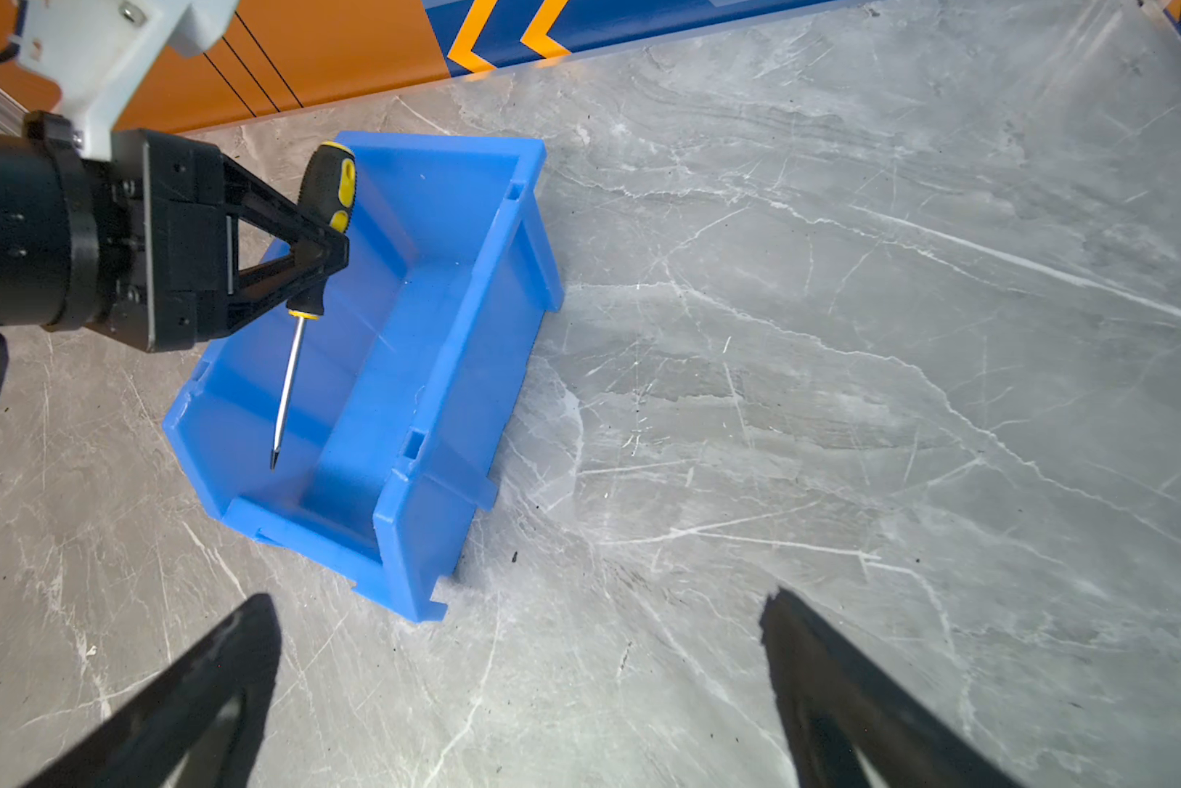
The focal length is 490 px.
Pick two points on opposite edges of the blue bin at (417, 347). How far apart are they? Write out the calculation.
Actual size ≈ 24.7 cm
Edges: (288, 548), (496, 139)
Apparent size = √((496 − 288)² + (548 − 139)²) = 459 px
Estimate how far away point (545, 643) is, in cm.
26.8
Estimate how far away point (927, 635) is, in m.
0.227
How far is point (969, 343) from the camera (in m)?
0.276
